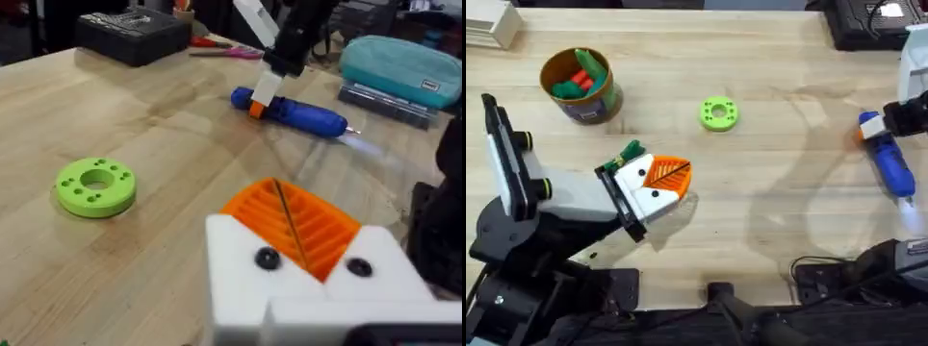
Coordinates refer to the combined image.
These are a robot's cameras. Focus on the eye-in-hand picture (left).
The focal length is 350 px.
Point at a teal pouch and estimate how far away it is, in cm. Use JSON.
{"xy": [400, 63], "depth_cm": 72.2}
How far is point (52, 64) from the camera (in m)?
0.669
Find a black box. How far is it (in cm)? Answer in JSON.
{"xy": [133, 35], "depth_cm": 69.8}
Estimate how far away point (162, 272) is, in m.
0.338
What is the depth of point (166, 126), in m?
0.559
